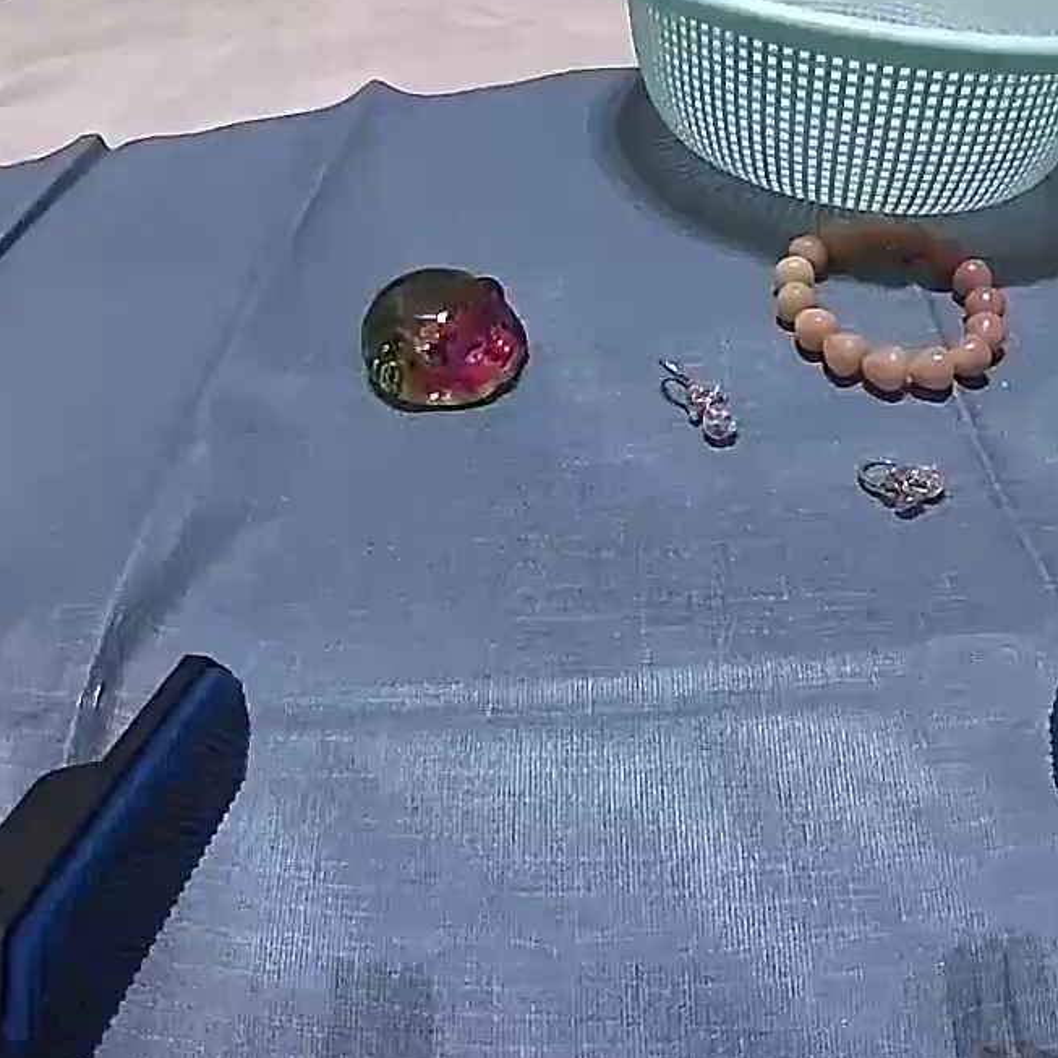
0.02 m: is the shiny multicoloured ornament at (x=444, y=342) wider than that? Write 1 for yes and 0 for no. 1
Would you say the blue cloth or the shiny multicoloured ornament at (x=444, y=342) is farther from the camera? The shiny multicoloured ornament
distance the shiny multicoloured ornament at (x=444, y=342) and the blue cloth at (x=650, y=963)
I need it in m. 0.165 m
